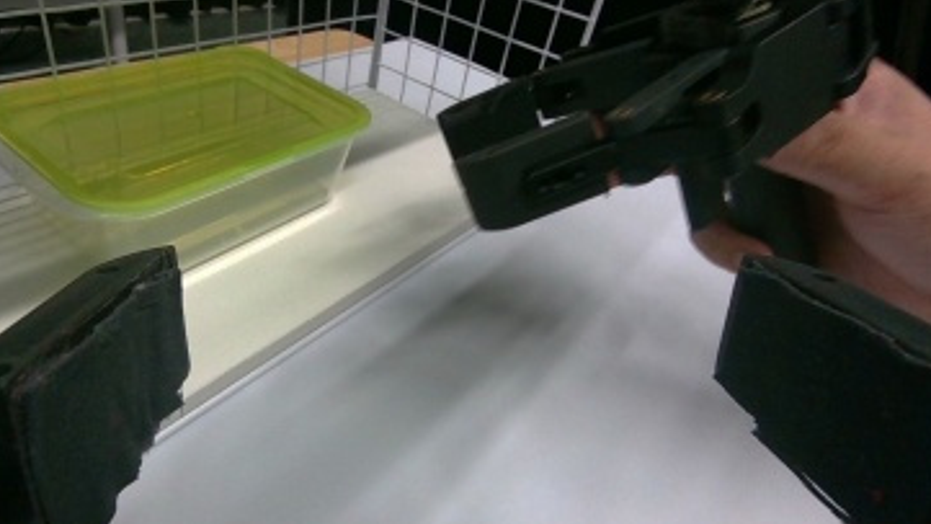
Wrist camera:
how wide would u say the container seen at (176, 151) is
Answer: Close to 139 millimeters.
